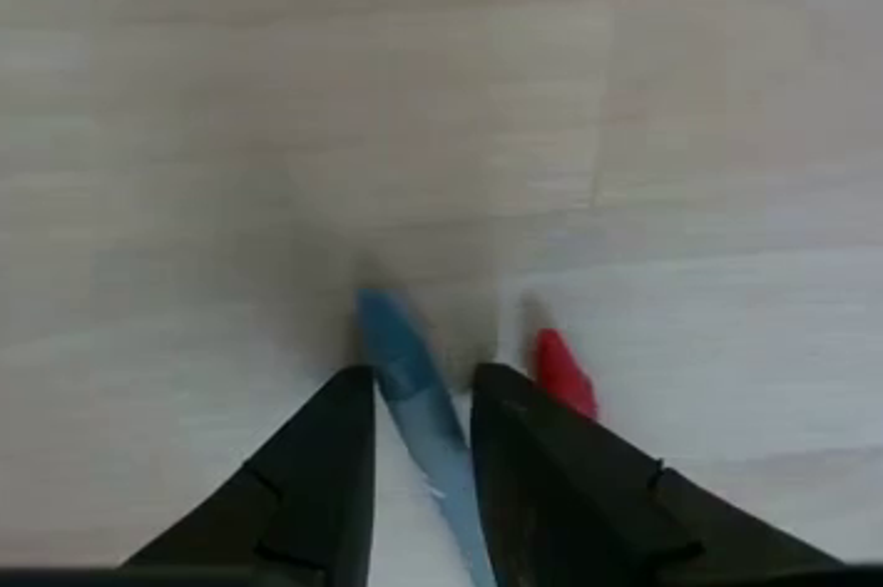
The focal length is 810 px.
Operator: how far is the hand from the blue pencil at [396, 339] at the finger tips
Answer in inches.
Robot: approx. 0.4 inches
